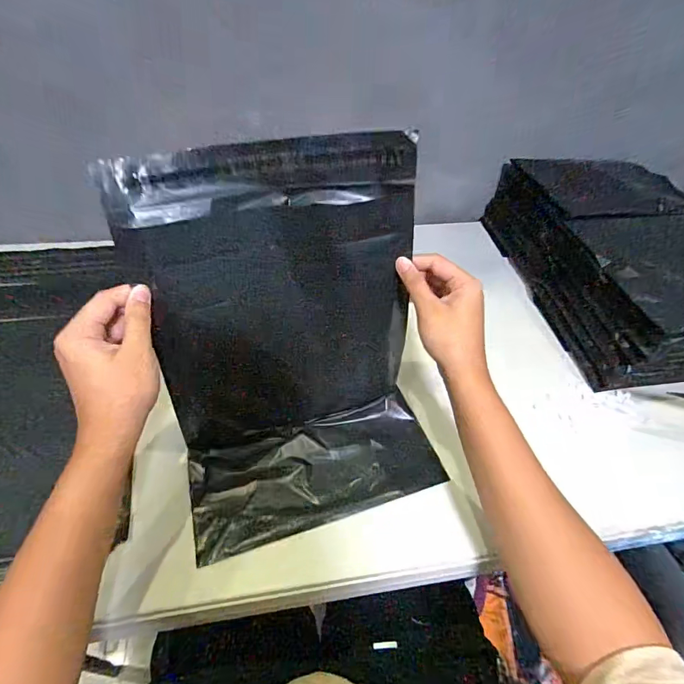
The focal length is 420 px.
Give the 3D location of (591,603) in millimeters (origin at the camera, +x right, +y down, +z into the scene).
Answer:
(185, 194, 308)

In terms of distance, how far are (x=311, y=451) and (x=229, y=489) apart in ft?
0.322

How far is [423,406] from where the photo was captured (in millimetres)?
537

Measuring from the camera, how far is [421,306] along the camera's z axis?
0.405 metres

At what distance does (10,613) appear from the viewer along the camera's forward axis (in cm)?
28.2

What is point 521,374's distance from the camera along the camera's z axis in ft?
1.955

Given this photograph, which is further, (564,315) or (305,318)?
(564,315)

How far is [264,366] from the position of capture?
0.481 metres

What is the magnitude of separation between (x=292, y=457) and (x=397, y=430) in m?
0.133

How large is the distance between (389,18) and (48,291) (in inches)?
28.97

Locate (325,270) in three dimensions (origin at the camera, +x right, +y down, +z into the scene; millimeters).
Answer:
(-17, -77, 448)

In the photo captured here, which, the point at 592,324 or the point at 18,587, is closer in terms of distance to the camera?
the point at 18,587

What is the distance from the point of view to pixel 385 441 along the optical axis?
50.6 cm

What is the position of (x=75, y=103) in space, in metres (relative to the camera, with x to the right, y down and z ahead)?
(-0.355, -0.318, 0.554)

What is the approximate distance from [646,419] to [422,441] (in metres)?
0.302

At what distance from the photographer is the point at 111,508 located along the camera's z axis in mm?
341

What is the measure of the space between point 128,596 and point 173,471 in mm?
120

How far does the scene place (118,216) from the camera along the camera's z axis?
0.333 m

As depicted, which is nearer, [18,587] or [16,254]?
[18,587]

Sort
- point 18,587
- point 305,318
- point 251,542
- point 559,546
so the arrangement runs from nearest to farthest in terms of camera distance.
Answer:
point 18,587
point 559,546
point 251,542
point 305,318

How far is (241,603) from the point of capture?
1.377ft

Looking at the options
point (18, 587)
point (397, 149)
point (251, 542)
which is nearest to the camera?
point (18, 587)

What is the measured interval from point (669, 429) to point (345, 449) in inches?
16.54
